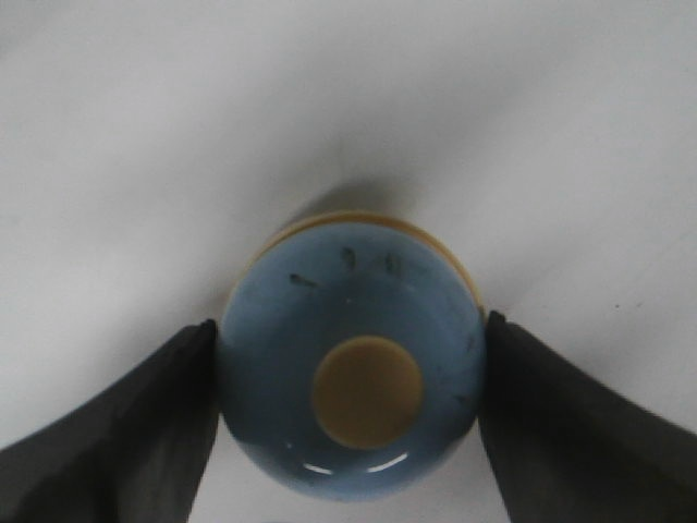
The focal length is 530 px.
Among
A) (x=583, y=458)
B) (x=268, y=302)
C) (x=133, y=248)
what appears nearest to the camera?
(x=583, y=458)

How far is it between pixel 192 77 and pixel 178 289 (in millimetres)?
61

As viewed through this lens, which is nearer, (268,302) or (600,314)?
(268,302)

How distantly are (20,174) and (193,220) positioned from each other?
0.048m

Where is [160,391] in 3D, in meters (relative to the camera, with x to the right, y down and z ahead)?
(-0.031, 0.025, 0.087)

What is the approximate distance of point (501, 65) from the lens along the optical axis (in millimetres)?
166

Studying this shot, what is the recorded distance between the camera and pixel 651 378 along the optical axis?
170 millimetres

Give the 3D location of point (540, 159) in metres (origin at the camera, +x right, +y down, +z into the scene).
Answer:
(0.059, -0.024, 0.167)

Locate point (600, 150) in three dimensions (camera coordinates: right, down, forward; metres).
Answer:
(0.079, -0.027, 0.169)

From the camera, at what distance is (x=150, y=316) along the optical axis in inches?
6.01

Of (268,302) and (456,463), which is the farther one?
(456,463)

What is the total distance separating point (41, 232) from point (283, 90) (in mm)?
79

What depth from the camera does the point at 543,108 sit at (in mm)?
167

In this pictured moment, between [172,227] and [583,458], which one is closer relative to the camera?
[583,458]

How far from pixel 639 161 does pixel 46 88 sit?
0.586 ft

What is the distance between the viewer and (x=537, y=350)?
0.320 ft

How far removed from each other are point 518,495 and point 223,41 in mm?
136

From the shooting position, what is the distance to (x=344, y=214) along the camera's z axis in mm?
155

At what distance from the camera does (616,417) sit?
0.076 meters

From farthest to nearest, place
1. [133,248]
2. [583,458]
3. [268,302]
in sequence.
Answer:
[133,248], [268,302], [583,458]

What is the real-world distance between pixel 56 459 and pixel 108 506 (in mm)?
12

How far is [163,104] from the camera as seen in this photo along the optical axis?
0.154m

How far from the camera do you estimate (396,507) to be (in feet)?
0.523
